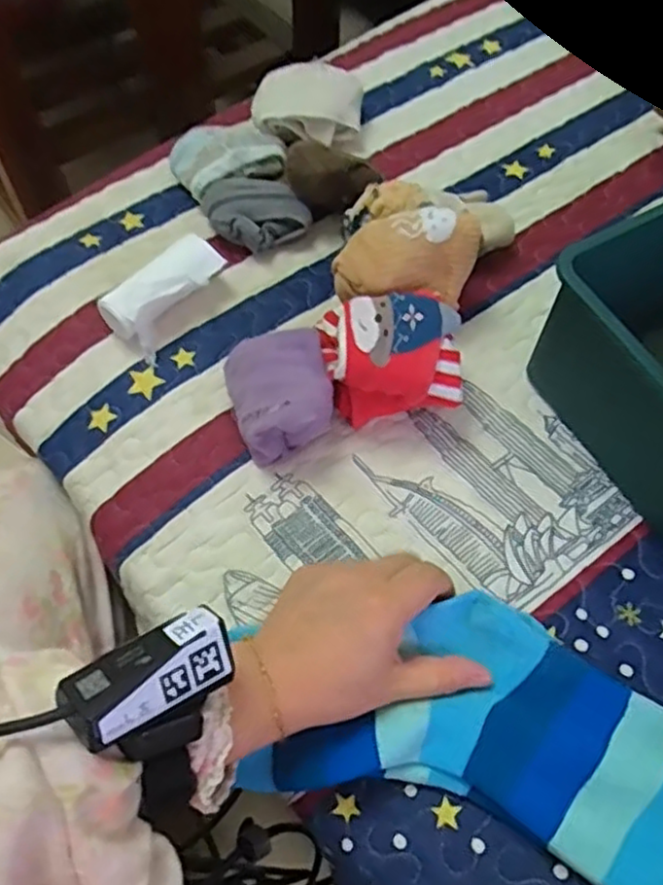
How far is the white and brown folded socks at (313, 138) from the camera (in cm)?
57.2
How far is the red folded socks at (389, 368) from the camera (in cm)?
45.9
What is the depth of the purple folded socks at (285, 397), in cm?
45.2
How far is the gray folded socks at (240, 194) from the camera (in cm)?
56.7
